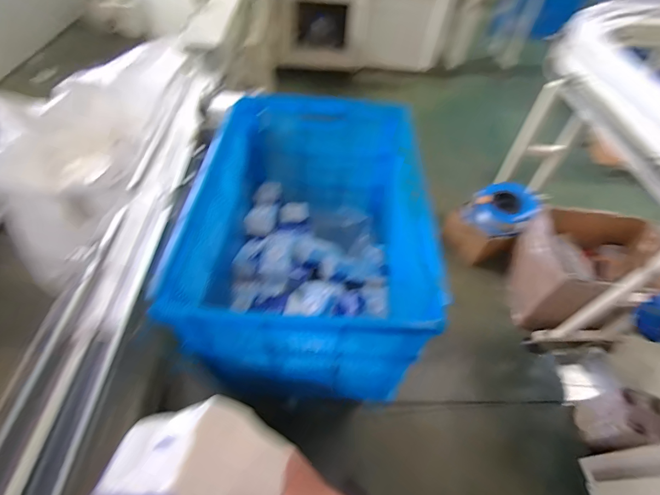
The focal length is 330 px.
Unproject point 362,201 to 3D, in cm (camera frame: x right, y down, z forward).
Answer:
(13.6, -19.1, 138.3)

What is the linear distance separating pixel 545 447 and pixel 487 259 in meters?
1.03

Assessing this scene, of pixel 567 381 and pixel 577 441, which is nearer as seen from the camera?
pixel 577 441

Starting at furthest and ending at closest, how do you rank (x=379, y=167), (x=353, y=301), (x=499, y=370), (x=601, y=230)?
1. (x=601, y=230)
2. (x=499, y=370)
3. (x=379, y=167)
4. (x=353, y=301)

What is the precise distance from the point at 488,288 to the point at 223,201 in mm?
1768

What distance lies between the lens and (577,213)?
1.98 meters

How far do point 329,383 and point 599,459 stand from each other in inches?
47.74

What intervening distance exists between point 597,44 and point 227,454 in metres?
2.71

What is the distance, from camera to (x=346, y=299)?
1.08 metres

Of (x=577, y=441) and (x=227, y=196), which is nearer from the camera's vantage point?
(x=227, y=196)

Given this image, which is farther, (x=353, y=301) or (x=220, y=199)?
(x=353, y=301)

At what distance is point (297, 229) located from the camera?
1.35 metres

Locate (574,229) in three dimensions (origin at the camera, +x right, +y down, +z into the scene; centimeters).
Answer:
(150.0, -11.3, 203.5)

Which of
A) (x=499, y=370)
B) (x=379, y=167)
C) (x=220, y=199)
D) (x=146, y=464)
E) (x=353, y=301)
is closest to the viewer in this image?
(x=146, y=464)

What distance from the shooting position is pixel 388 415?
1645 millimetres

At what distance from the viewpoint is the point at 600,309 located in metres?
1.46

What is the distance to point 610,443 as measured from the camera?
1.39 metres

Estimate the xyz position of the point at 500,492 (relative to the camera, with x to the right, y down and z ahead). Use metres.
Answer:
(0.751, 1.082, 1.465)

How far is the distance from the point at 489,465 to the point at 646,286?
1013mm

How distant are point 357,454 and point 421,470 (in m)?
0.35

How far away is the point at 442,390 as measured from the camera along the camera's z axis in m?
1.72

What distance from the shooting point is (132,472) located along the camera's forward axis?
276 millimetres

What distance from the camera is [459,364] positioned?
72.64 inches
